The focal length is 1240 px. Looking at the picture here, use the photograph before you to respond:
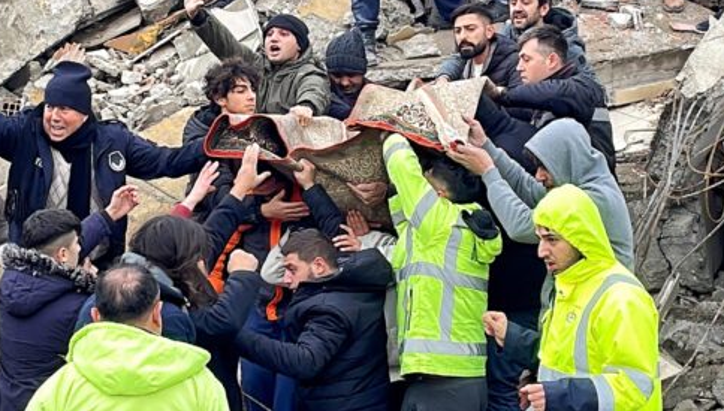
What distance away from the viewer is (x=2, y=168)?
768cm

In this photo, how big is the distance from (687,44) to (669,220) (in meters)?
1.69

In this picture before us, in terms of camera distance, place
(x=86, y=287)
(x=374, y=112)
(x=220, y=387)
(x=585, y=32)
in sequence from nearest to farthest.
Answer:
(x=220, y=387) → (x=86, y=287) → (x=374, y=112) → (x=585, y=32)

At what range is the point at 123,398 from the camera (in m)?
3.50

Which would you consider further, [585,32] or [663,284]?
[585,32]

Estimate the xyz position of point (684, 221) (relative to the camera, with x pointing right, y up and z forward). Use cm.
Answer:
(167, -8, 656)

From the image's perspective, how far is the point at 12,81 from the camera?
27.8 feet

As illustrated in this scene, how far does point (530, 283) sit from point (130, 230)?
9.20 ft

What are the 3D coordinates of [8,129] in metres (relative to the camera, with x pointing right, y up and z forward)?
(-1.66, 0.36, 5.77)

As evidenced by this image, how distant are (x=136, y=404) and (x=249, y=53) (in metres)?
3.56

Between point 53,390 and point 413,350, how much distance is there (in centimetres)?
171

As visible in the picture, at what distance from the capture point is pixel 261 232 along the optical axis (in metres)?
5.64

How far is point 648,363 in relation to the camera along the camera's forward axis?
4.27 meters

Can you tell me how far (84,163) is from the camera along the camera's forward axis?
230 inches

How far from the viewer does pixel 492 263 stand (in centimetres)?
526

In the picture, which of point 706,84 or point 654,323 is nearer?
point 654,323

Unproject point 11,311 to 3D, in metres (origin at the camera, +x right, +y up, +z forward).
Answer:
(-1.31, -0.40, 4.59)

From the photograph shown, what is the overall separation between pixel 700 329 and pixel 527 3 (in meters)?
1.84

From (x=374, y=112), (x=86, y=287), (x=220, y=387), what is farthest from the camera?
(x=374, y=112)

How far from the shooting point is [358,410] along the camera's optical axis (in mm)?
4965

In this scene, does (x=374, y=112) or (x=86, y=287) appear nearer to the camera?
(x=86, y=287)

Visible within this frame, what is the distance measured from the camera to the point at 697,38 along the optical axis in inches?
310

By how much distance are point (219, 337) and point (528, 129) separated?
1.87 m
